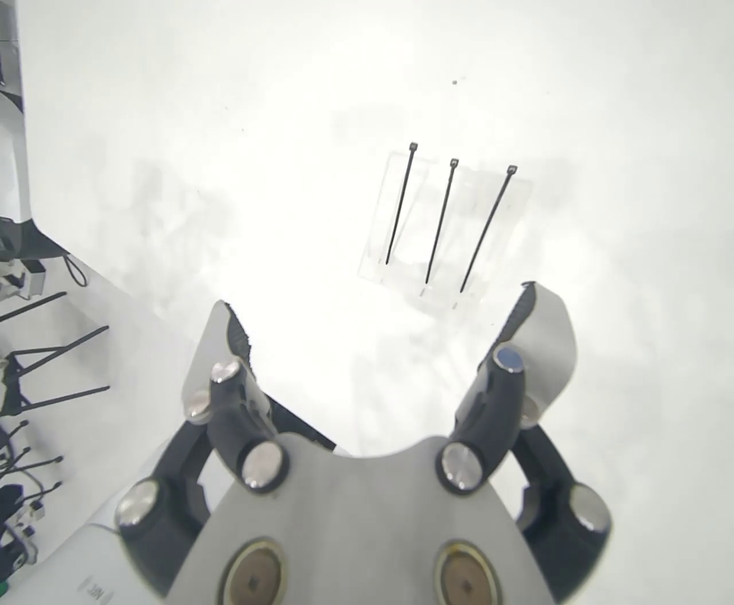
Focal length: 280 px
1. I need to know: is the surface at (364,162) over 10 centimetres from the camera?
yep
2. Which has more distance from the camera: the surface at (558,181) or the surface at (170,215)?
the surface at (170,215)
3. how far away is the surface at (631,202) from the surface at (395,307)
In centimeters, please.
17.6 centimetres
